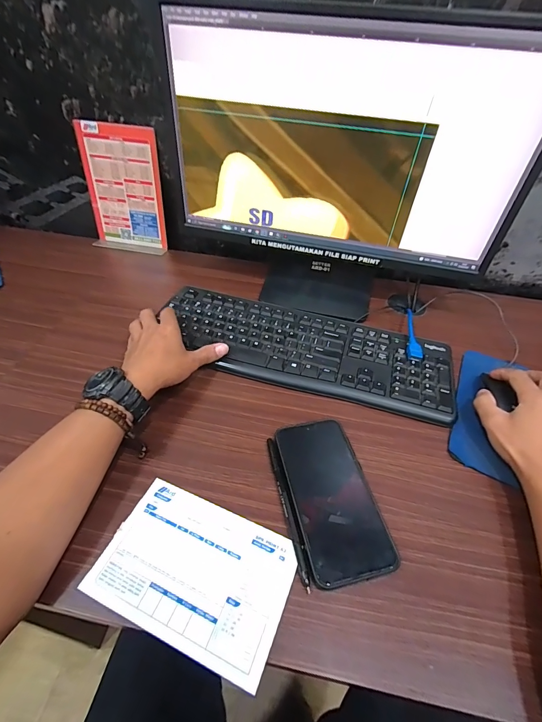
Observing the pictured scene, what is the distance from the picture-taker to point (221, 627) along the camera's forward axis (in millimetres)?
269

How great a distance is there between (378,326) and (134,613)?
0.484m

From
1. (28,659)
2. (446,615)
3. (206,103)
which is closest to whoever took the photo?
(446,615)

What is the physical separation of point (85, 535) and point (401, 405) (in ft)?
1.208

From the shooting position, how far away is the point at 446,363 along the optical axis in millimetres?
472

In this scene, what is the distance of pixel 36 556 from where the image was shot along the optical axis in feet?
0.874

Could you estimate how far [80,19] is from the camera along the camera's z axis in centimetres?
51.0

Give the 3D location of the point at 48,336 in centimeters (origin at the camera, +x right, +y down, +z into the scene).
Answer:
(-32.8, -3.6, 49.8)

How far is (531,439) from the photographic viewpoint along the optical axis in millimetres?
347

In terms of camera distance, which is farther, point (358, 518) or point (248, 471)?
point (248, 471)

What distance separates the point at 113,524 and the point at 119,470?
5.6cm

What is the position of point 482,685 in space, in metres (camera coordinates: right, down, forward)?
(0.159, 0.244, 0.254)

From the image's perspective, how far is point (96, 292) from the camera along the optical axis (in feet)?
1.977

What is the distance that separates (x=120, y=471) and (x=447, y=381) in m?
0.412

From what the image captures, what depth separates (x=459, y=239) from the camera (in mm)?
498

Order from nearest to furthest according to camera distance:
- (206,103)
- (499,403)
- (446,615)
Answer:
(446,615)
(499,403)
(206,103)

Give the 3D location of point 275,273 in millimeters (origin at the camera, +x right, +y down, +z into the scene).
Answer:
(9, -164, 634)

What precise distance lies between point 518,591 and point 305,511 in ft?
0.636

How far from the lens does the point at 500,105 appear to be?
1.293 feet

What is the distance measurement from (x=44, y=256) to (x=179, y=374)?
465 mm

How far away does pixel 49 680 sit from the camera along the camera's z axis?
2.512 feet

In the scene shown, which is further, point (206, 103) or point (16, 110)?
point (16, 110)

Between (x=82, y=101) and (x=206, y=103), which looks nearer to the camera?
(x=206, y=103)
